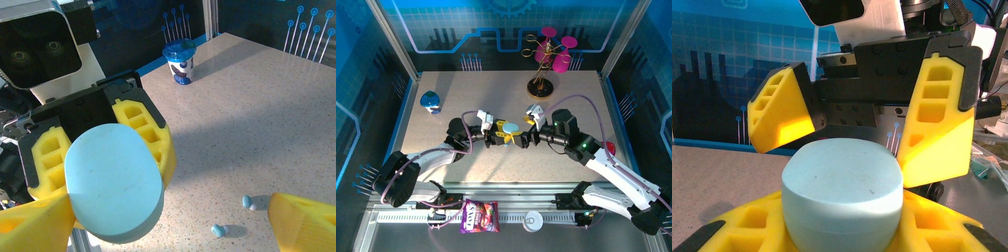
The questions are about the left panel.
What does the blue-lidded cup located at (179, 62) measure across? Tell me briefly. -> Somewhere near 3.1 inches.
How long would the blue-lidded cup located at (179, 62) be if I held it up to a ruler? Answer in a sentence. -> I make the blue-lidded cup located at (179, 62) about 4.8 inches.
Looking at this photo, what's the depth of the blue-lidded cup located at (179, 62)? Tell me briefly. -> Close to 22.1 inches.
